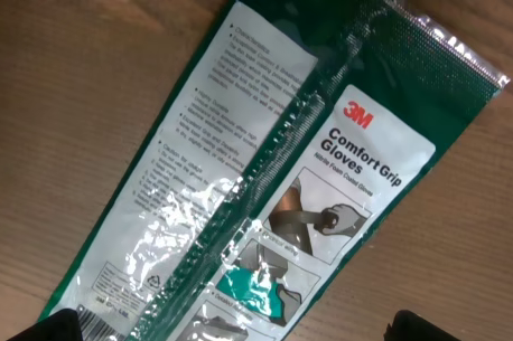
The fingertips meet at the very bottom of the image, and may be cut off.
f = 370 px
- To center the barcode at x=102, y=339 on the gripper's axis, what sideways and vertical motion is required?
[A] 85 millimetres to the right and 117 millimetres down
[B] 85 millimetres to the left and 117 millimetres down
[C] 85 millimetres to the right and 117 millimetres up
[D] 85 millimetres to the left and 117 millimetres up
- [B]
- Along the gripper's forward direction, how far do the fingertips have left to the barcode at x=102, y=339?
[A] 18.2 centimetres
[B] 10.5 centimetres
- [B]
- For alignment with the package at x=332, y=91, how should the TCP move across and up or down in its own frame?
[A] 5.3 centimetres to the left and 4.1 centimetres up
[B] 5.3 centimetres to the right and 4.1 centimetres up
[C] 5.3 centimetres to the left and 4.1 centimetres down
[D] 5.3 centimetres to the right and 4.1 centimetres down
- [B]
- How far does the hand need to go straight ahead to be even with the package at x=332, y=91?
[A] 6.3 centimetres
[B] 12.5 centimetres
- [B]
